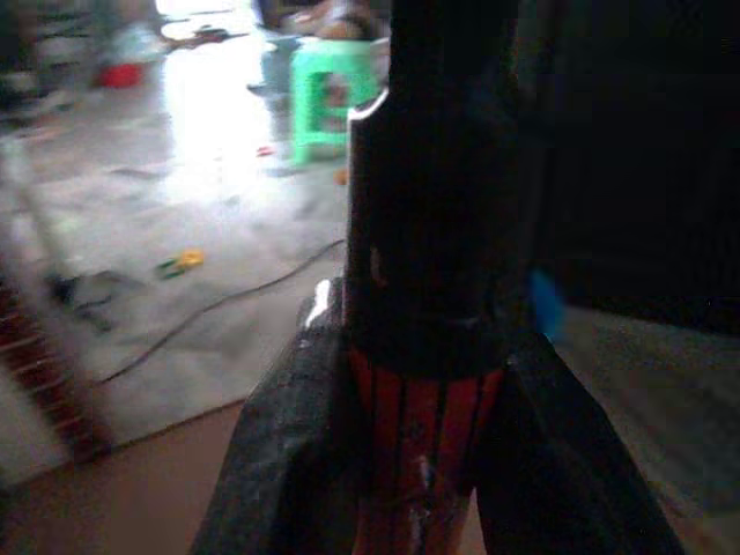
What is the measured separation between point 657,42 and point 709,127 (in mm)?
197

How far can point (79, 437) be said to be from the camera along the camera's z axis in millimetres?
860

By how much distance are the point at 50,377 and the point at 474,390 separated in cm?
91.6

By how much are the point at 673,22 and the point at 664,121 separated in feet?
0.567

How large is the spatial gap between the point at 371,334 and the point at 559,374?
0.087 feet

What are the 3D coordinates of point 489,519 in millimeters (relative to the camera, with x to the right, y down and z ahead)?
(16, 34, 66)

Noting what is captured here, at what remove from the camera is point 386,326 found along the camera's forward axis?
6.0 centimetres

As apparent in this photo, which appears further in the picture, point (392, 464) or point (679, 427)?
point (679, 427)

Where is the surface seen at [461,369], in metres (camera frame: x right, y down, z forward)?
(0.011, 0.012, 0.060)

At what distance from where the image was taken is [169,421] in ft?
3.108

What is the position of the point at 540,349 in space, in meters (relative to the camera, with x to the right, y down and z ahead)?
(0.024, 0.010, 0.067)

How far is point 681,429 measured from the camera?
955 mm

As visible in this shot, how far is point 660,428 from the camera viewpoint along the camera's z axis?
0.957 metres

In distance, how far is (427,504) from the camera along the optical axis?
2.91 inches

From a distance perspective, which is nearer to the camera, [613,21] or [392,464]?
[392,464]

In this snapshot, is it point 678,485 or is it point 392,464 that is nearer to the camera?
point 392,464

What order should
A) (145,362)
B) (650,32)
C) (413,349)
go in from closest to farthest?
(413,349), (650,32), (145,362)

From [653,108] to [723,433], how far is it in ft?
2.180

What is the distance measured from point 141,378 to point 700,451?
1.157 meters

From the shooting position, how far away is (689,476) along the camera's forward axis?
2.895 feet

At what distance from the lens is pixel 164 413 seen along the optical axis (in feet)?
3.153

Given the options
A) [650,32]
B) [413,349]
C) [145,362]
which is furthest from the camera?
[145,362]

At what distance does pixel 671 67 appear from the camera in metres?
0.866
